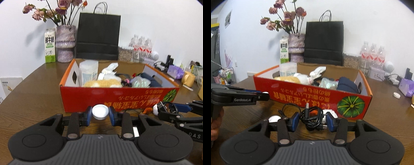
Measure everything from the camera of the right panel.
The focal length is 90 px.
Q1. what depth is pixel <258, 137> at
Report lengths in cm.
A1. about 5.4 centimeters

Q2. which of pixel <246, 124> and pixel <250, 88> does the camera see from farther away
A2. pixel <250, 88>

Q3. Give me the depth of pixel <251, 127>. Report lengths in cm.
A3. about 6.8 centimeters

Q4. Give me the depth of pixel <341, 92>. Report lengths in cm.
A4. about 17.7 centimeters

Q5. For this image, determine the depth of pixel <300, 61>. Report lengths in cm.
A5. about 66.7 centimeters

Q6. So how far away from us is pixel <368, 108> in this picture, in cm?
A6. about 24.1 centimeters

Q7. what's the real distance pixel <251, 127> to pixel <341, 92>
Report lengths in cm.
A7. about 15.9 centimeters

